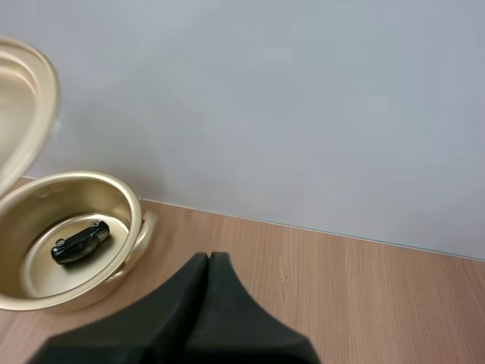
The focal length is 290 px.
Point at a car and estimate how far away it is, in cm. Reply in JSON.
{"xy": [79, 243], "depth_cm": 33.7}
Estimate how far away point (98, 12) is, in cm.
22.7
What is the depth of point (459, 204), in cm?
31.1
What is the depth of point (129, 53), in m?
0.250
